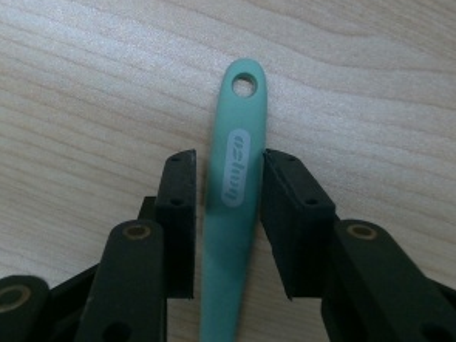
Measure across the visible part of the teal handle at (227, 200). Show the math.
Physical size ≈ 1.5 cm
Edge pixels: (205, 198), (258, 203)
Size in pixels = sqrt((258 - 205)^2 + (203 - 198)^2) = 53 px
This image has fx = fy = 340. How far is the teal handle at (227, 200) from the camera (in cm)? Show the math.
Distance = focal length * physical size / size in pixels = 340 * 1.5 / 53 = 9.6 cm
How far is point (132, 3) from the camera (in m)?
0.112
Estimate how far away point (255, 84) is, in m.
0.101
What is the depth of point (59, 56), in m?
0.115
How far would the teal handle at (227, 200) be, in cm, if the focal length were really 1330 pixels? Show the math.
Distance = focal length * physical size / size in pixels = 1330 * 1.5 / 53 = 37.6 cm
